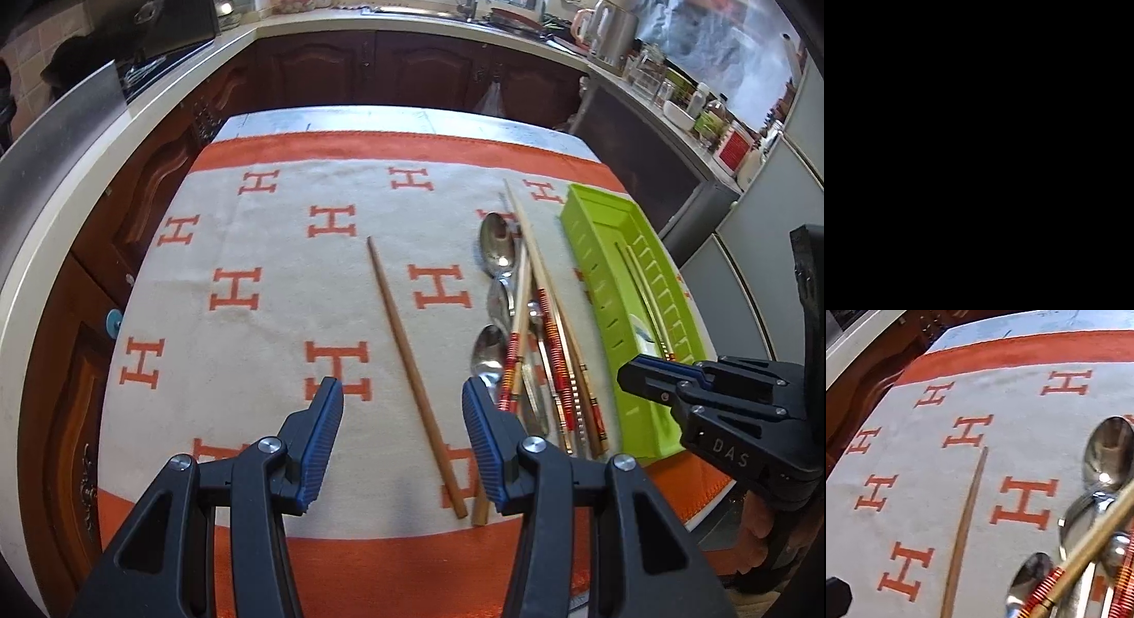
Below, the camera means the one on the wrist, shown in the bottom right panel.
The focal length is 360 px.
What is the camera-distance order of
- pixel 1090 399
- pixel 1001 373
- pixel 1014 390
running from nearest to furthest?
pixel 1090 399 < pixel 1014 390 < pixel 1001 373

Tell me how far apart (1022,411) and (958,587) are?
0.590 feet

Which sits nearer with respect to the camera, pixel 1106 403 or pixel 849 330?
pixel 1106 403

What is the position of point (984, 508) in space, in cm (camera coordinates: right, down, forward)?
(0.4, 3.5, 27.9)

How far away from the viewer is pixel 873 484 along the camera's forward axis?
378mm

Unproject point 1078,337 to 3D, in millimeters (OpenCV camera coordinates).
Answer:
(109, -162, 411)

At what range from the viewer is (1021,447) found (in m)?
0.308

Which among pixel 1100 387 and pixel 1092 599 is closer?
pixel 1092 599

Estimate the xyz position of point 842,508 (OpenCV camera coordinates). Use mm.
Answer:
(-158, 39, 380)

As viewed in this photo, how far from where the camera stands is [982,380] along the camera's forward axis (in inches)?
16.55

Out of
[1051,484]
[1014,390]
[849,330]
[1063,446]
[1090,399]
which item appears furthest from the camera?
[849,330]

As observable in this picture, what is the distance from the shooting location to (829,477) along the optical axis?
0.445m

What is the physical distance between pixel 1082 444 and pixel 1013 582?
128 millimetres

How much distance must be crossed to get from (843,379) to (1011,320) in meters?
0.279

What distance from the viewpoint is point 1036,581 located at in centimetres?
20.3

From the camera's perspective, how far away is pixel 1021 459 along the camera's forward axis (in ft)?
0.977

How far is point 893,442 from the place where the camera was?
0.414 metres

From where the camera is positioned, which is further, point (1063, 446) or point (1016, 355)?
point (1016, 355)

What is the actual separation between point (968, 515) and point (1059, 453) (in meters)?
0.088

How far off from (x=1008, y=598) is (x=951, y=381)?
1.023 ft

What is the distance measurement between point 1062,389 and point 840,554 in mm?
271

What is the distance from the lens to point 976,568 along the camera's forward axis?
244mm

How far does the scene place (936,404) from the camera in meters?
0.427
